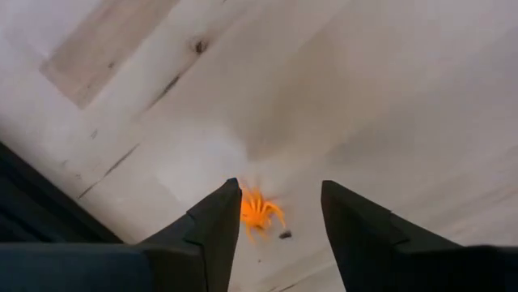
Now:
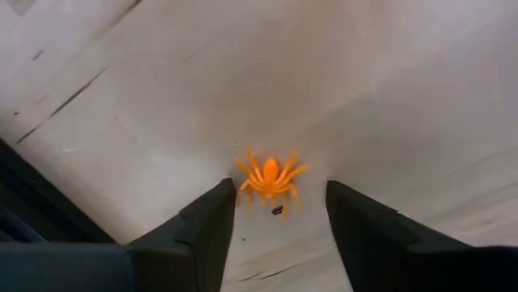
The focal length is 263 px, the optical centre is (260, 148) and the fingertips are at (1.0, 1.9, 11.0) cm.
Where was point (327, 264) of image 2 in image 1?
[330, 277]
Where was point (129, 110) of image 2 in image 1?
[161, 167]
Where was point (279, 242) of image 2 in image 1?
[289, 261]
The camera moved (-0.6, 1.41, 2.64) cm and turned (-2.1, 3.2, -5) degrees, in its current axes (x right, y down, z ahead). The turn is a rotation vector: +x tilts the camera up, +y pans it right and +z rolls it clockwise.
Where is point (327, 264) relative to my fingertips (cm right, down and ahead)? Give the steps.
In image 1: (330, 277)
Lens distortion: small
Without the rotation = (330, 277) rotated by (2.1, -3.2, 5) degrees = (303, 269)
Shift in x = 303 − 327 = -24 px
Pixels from centre = 303 − 260 = 43 px
Depth = (focal length × move right − pixels from centre × move ahead) ÷ shift = (263 × (-0.6) − 43 × 2.64) ÷ (-24) = (-157.8 − 113.52) ÷ (-24) = -271.32 ÷ (-24) = 11.3 cm
Right of the camera = (x − centre x) × depth ÷ focal length = (327 − 260) × 11.3 ÷ 263 = 2.9 cm
Down from the camera = (y − centre y) × depth ÷ focal length = (264 − 148) × 11.3 ÷ 263 = 5.0 cm
From the fingertips = (right, down, depth) − fingertips = (2.9, 5.0, 11.3) − (1.0, 1.9, 11.0) = (1.9, 3.1, 0.3) cm
If I closed now, would that point be between the fingertips? no
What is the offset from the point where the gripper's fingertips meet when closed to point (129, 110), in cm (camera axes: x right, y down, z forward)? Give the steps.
In image 1: (161, 167)
Lens distortion: small
Without the rotation = (161, 167) rotated by (2.1, -3.2, 5) degrees = (143, 148)
Shift in y = 148 − 110 = 38 px
Pixels from centre = 148 − 148 = 0 px
Depth = (focal length × move down − pixels from centre × move ahead) ÷ shift = (263 × 1.41 − 0 × 2.64) ÷ 38 = (370.83 − 0) ÷ 38 = 370.83 ÷ 38 = 9.8 cm
Right of the camera = (x − centre x) × depth ÷ focal length = (129 − 260) × 9.8 ÷ 263 = -4.9 cm
Down from the camera = (y − centre y) × depth ÷ focal length = (110 − 148) × 9.8 ÷ 263 = -1.4 cm
From the fingertips = (right, down, depth) − fingertips = (-4.9, -1.4, 9.8) − (1.0, 1.9, 11.0) = (-5.9, -3.3, -1.2) cm
If I closed now, would that point be between the fingertips? no
